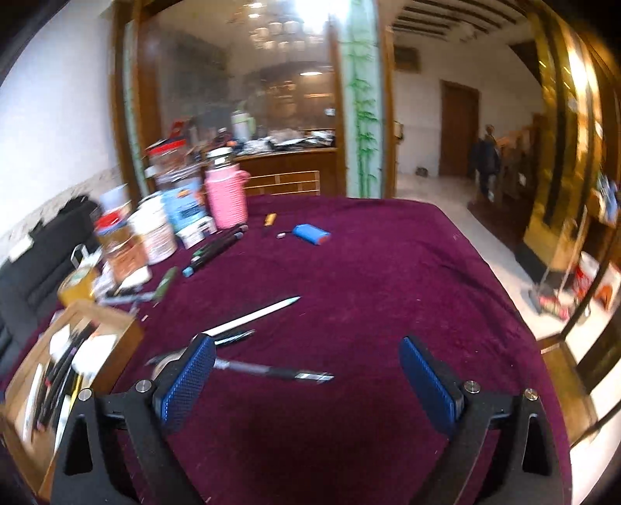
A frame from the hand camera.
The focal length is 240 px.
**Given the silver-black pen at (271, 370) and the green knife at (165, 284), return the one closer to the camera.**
It looks like the silver-black pen is nearer.

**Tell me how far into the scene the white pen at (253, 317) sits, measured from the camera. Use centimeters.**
Roughly 28.9 centimeters from the viewpoint.

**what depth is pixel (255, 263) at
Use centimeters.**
Close to 40.0 centimeters.

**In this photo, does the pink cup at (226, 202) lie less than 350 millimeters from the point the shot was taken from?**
nope

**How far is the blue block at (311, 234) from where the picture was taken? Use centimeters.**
44.7 centimeters from the camera.

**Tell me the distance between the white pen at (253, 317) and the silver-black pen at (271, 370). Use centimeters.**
The distance is about 8.3 centimeters.

